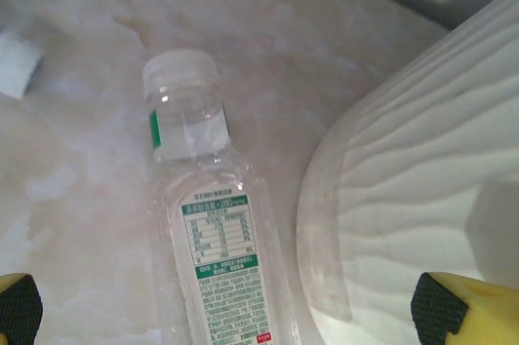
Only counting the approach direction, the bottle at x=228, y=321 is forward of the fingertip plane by 1.6 in.
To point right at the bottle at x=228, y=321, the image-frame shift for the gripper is down.
